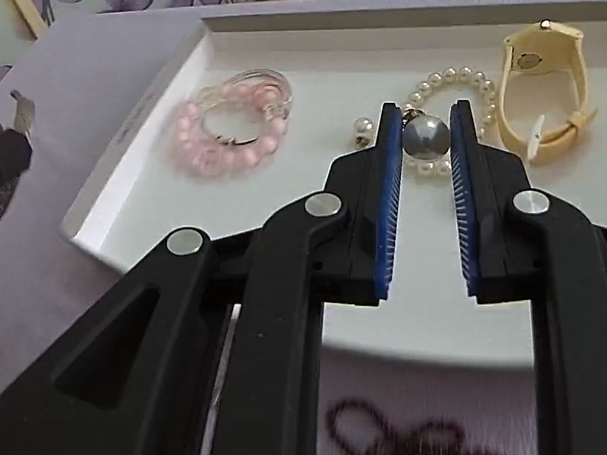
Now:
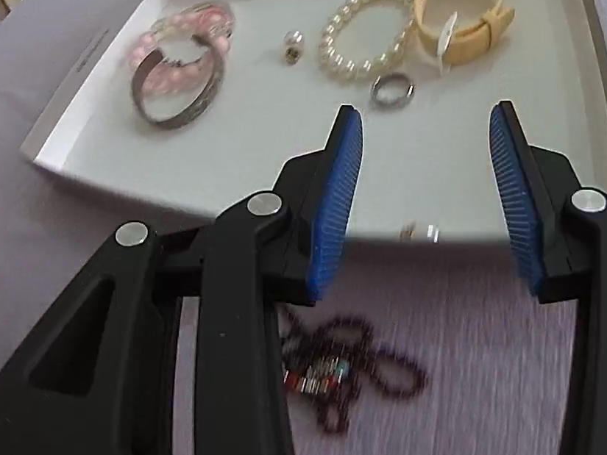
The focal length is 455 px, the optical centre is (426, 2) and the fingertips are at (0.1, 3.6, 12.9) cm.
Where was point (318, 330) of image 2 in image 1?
[411, 434]
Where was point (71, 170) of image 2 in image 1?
[112, 251]
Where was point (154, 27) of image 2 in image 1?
[199, 94]
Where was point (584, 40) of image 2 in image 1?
out of view
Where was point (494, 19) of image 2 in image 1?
[580, 121]
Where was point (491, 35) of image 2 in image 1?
[576, 136]
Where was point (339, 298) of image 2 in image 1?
[429, 404]
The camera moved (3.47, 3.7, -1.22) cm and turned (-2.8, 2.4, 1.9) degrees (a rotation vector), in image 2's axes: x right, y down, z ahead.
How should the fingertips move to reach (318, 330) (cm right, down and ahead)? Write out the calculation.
Same point in image 1: (411, 434)
Lens distortion: too large to triangulate
Estimated depth ~ 13.4 cm
Right of the camera ~ -4.0 cm
Down from the camera ~ 12.3 cm
Offset = (right, down, depth) - fingertips = (-4.0, 12.3, 13.4) - (0.1, 3.6, 12.9) = (-4.1, 8.7, 0.5) cm
Between the fingers? no
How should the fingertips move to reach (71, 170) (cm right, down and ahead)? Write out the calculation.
Same point in image 1: (112, 251)
Lens distortion: too large to triangulate
Estimated depth ~ 20.9 cm
Right of the camera ~ -22.6 cm
Down from the camera ~ 10.7 cm
Offset = (right, down, depth) - fingertips = (-22.6, 10.7, 20.9) - (0.1, 3.6, 12.9) = (-22.7, 7.1, 8.0) cm
Between the fingers? no
